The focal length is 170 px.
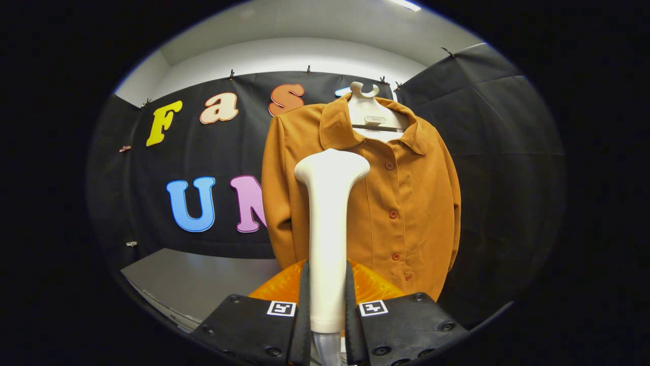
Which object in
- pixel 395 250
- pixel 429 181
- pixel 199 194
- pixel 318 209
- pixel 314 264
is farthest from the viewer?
pixel 199 194

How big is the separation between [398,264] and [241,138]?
0.896 meters

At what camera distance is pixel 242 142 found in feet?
2.468

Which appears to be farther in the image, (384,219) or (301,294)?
(384,219)

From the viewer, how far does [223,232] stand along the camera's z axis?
0.713 m

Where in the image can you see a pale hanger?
(373, 114)

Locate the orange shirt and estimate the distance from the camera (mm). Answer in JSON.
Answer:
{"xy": [401, 204], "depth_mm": 299}

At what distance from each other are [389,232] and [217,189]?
0.800 meters

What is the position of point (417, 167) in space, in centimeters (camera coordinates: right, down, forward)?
(19.0, -5.4, 31.6)

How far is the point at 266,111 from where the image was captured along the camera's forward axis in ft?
2.579

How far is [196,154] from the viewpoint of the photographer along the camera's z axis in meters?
0.654

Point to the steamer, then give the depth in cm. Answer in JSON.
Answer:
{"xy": [329, 218], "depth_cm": 13.3}

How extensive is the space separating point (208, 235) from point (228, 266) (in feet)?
1.600

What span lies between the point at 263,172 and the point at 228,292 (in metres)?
0.294

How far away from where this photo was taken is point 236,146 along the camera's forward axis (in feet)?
2.431

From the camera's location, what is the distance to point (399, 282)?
0.282 meters

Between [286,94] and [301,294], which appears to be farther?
[286,94]

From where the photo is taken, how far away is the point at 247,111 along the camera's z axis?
74.8 centimetres

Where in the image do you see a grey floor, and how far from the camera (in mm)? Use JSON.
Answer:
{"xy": [203, 279], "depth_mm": 250}

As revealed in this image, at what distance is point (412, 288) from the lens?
11.32 inches

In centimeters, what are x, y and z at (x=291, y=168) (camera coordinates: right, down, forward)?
(-6.3, -4.2, 27.6)
